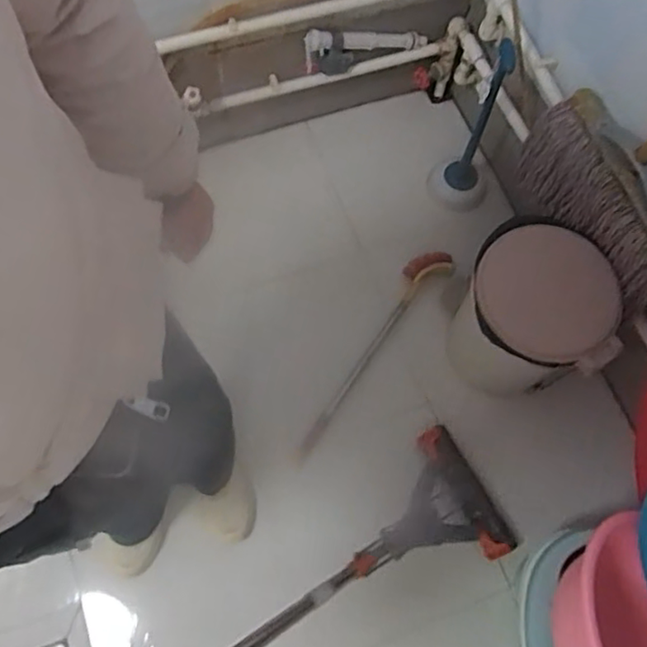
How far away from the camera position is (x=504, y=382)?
1.327 m

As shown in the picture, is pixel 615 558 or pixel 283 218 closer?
pixel 615 558

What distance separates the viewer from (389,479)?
1.217 meters

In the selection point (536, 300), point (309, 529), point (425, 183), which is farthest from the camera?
point (425, 183)

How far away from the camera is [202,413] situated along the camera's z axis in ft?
3.505

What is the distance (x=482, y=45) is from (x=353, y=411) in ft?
2.739

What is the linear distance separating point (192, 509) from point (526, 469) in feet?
2.197

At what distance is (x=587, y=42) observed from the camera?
109.7 cm

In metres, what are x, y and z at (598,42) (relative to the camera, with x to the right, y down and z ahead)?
(0.481, -0.491, 1.077)

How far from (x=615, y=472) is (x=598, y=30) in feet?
2.748

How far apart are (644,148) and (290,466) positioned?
0.860m

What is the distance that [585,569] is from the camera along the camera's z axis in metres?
0.980

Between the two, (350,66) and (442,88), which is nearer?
(350,66)

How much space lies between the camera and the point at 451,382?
1.324 metres

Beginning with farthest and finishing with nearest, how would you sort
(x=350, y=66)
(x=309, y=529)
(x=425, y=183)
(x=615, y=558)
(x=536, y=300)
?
1. (x=425, y=183)
2. (x=350, y=66)
3. (x=309, y=529)
4. (x=536, y=300)
5. (x=615, y=558)

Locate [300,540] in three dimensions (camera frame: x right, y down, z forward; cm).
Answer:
(-4.4, 42.6, 120.7)

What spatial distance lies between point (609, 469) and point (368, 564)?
2.050ft

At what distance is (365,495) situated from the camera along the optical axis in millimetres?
1214

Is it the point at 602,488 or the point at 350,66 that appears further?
the point at 350,66

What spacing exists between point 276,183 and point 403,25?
1.439 feet

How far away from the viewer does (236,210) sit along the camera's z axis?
140.3cm

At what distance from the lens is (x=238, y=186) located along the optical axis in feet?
4.677

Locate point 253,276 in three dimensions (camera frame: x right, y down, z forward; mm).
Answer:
(-153, -104, 1357)
